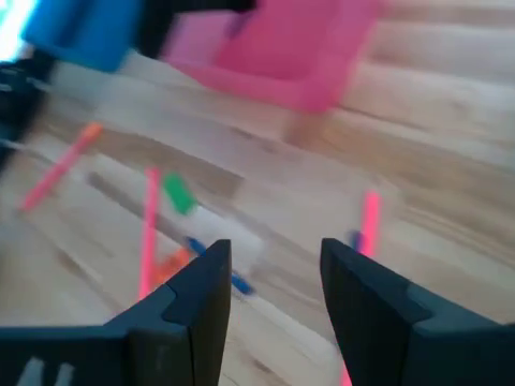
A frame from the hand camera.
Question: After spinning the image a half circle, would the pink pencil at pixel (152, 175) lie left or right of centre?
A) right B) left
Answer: A)

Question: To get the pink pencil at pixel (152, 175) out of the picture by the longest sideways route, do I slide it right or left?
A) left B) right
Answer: B)

